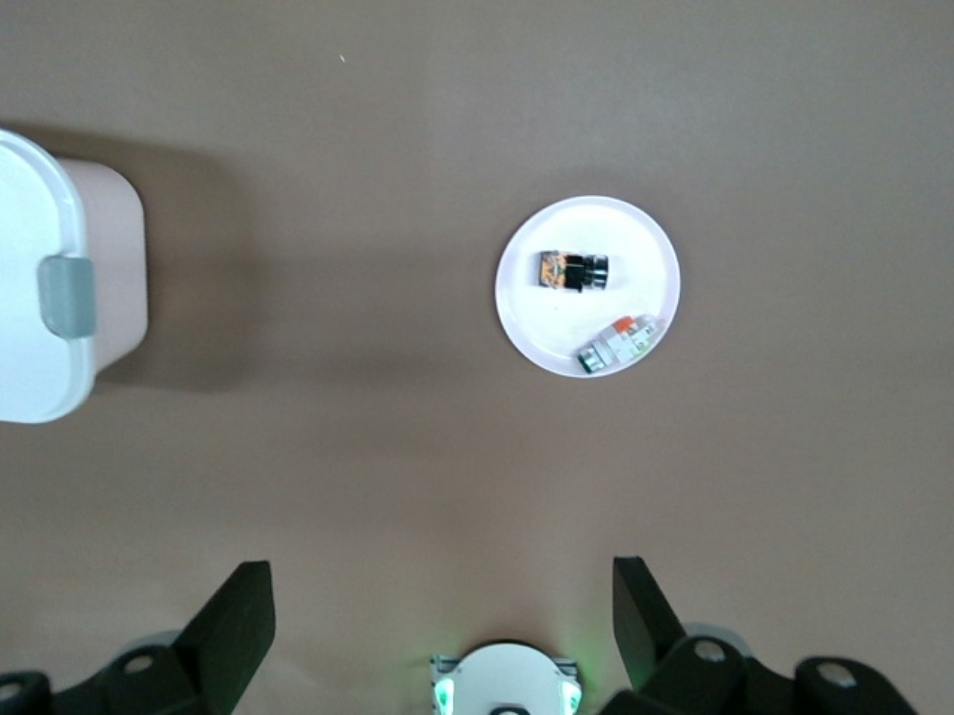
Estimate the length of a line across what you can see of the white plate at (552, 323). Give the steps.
Actual size ≈ 18.6 cm
Edge pixels: (495, 286), (678, 286)
Size in pixels = 678 - 495 = 183 px
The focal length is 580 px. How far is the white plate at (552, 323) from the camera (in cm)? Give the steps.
Depth = focal length × actual size / size in pixels = 580 × 18.6 / 183 = 59.0 cm
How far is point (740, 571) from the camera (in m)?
0.69
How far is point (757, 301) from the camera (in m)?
0.60
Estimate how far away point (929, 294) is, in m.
0.59
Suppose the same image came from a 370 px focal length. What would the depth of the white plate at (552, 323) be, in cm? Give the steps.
Depth = focal length × actual size / size in pixels = 370 × 18.6 / 183 = 37.6 cm
